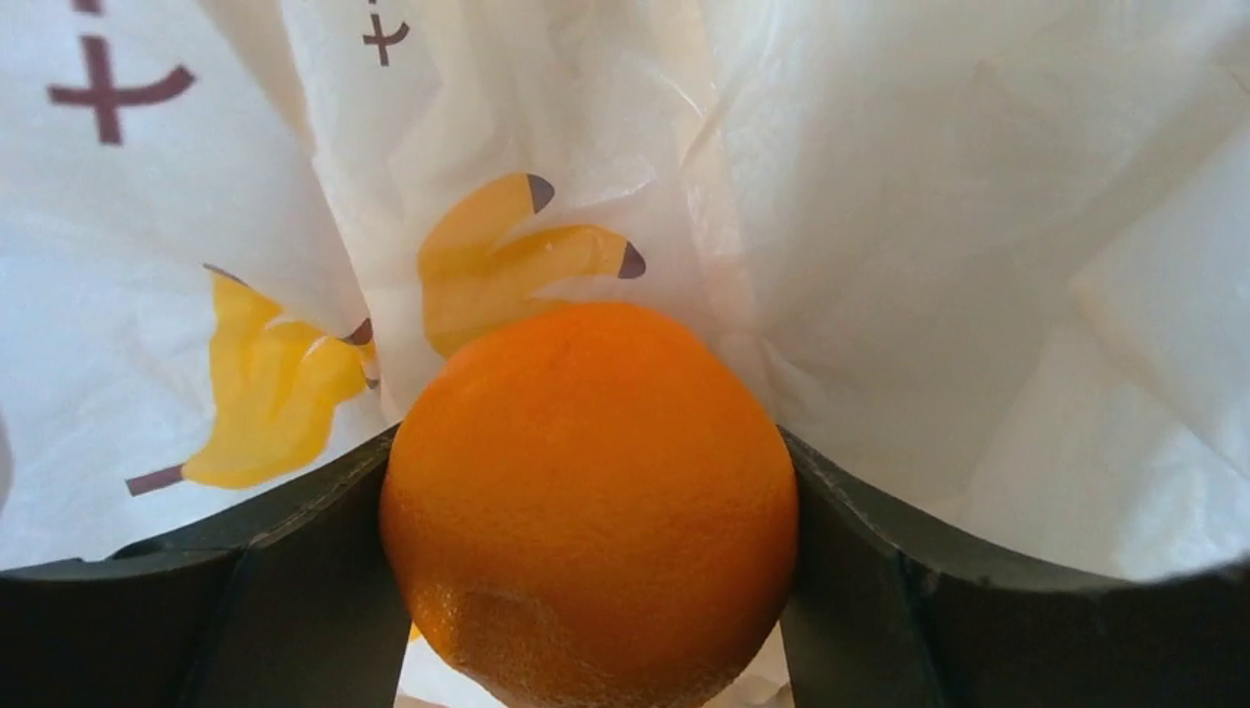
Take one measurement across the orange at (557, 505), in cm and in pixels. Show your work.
Physical size ≈ 6.9 cm
Endpoints: (381, 505), (796, 505)
Apparent size = 796 - 381 = 415 px
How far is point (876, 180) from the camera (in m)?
0.127
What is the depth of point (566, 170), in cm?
13.7
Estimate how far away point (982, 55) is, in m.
0.116
